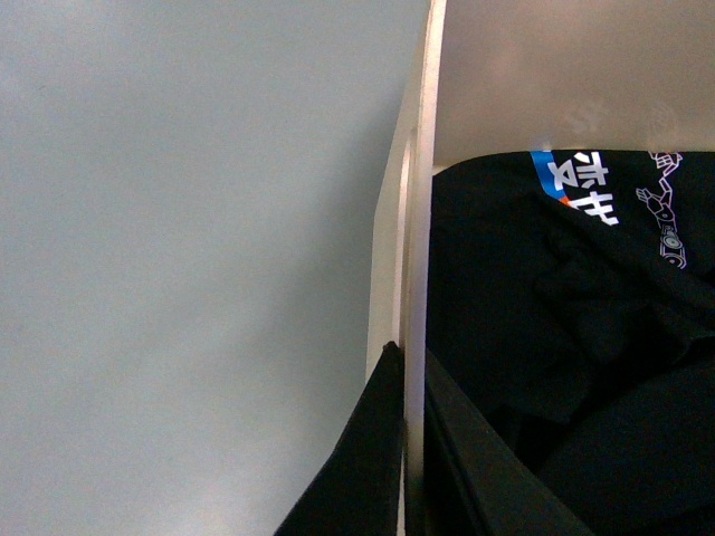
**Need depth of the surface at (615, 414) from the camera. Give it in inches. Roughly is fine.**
9 in.

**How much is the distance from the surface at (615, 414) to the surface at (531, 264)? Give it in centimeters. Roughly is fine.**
10 cm.

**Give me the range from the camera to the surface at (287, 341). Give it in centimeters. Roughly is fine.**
34 cm.

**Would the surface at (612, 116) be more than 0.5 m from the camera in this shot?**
No.

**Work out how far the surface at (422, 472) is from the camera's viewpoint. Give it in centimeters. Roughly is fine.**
8 cm.

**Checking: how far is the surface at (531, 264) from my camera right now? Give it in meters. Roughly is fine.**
0.27 m.

